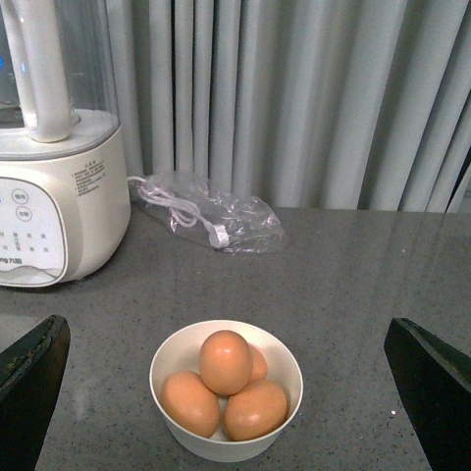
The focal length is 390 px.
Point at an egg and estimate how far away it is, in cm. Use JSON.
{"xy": [226, 363], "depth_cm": 28.0}
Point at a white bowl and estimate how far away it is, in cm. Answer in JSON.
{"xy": [179, 352], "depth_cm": 34.0}
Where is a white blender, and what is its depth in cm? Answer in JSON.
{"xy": [27, 198], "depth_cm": 38.0}
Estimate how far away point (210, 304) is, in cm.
44.8
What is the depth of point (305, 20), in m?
0.53
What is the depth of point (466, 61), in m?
0.53
